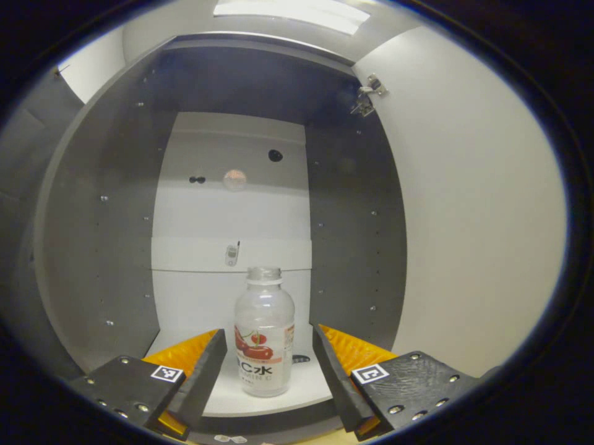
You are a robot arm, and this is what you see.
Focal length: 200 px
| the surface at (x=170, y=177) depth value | 368 mm. |
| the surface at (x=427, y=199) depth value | 197 mm. |
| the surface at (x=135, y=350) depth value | 157 mm. |
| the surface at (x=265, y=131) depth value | 496 mm. |
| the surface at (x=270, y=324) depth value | 163 mm. |
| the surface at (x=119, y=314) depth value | 151 mm. |
